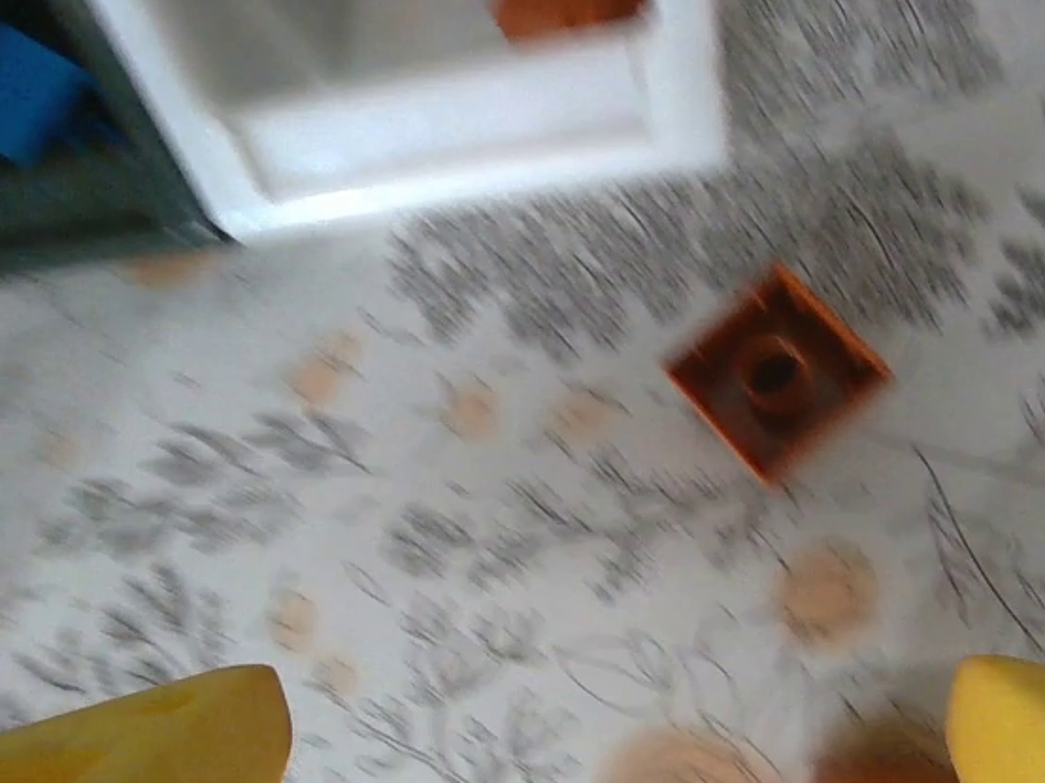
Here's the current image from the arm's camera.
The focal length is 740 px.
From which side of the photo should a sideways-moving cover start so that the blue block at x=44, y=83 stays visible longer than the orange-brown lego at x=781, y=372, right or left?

right

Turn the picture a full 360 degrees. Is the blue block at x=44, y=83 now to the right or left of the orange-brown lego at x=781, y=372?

left

